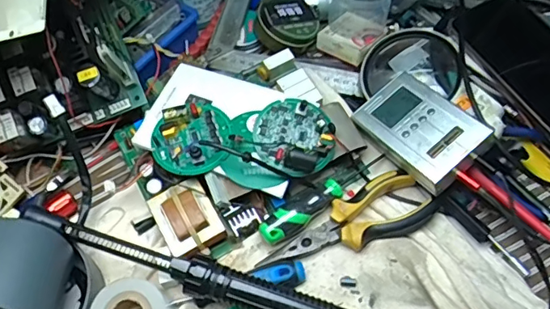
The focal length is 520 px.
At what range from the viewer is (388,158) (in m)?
0.466

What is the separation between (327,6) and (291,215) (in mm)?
249

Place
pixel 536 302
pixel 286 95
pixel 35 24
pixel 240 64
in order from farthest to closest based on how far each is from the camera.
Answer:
pixel 240 64 → pixel 286 95 → pixel 536 302 → pixel 35 24

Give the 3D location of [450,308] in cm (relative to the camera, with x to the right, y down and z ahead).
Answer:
(13.5, 11.8, 40.0)

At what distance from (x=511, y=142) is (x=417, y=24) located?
0.183 metres

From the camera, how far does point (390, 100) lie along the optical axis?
1.526 feet

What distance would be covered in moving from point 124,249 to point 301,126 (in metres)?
0.179

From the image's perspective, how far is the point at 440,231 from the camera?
0.449 meters

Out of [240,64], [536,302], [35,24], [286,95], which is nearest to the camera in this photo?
[35,24]

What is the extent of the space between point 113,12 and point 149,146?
0.487 ft

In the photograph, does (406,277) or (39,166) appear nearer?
(406,277)

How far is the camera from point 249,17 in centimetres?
57.2

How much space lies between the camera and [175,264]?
1.304 ft

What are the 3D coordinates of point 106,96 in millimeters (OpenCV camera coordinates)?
(-152, -52, 469)

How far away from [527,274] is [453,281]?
73mm

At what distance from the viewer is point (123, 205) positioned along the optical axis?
47.8cm

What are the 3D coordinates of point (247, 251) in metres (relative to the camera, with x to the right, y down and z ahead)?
(-0.023, 0.083, 0.444)

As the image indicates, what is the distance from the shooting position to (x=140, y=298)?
1.306ft

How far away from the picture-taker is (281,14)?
544 mm

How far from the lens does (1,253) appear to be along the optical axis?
0.366 metres

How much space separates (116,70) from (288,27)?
0.178 metres

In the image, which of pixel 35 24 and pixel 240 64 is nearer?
pixel 35 24
